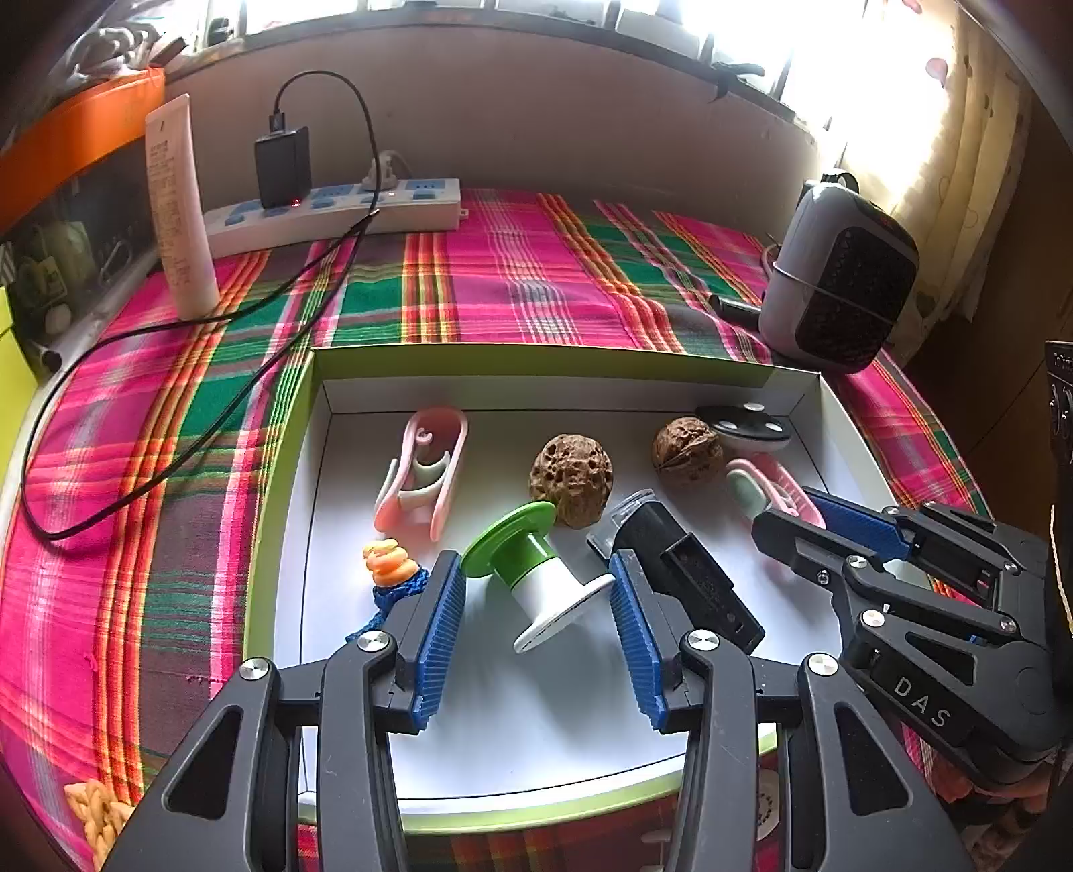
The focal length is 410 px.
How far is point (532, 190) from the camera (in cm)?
41.6
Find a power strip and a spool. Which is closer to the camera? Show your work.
Power strip: at (422, 204), depth ≈ 26.4 cm
Spool: at (512, 549), depth ≈ 11.2 cm
Compare the depths: 11.2 < 26.4
Closer: spool
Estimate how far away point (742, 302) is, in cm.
27.3
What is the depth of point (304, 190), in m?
0.255
